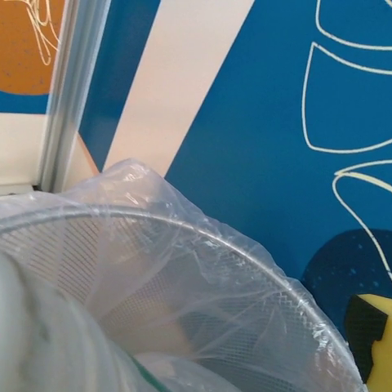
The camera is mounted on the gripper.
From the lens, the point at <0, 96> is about 16.5 inches away.
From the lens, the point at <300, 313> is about 7.9 inches away.
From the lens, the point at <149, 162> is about 13.5 inches away.
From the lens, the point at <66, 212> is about 6.9 inches away.
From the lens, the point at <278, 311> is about 8.4 inches away.
